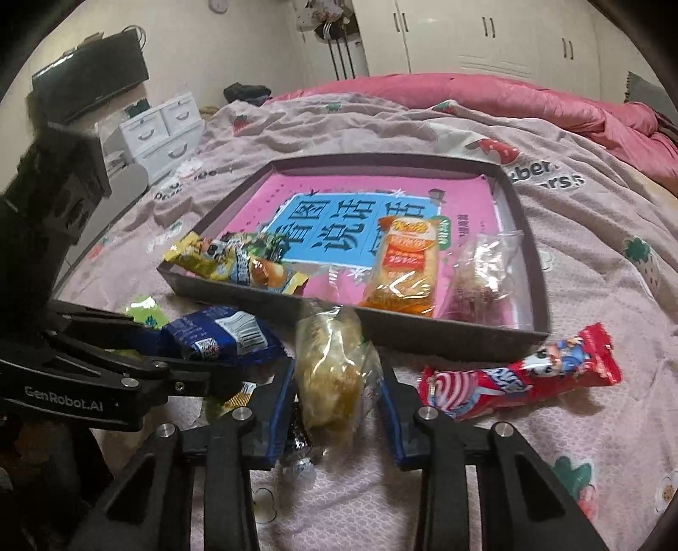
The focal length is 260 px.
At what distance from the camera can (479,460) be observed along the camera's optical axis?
0.061 m

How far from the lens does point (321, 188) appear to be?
293mm

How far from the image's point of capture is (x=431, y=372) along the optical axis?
0.421 feet

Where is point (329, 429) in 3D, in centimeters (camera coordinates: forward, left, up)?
(10.0, 0.3, -5.6)

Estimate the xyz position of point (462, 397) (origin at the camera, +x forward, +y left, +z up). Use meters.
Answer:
(0.105, -0.059, -0.047)

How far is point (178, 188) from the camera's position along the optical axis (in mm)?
393

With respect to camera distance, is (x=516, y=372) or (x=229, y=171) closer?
(x=516, y=372)

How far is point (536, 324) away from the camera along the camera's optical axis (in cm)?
11.5

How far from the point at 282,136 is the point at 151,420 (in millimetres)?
491

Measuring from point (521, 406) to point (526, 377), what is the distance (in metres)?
0.024

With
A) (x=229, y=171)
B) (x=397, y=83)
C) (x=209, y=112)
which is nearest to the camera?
(x=229, y=171)

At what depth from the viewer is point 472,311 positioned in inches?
5.03

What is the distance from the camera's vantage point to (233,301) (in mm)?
177

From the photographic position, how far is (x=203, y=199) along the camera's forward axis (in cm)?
33.0

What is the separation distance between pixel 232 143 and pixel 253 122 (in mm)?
113

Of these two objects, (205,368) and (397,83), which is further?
(397,83)

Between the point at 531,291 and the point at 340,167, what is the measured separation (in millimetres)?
264

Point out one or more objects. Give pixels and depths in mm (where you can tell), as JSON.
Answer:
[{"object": "red candy packet", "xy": [521, 377], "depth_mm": 92}, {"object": "bedspread", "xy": [593, 263]}, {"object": "clear-wrapped pastry", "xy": [333, 369]}]
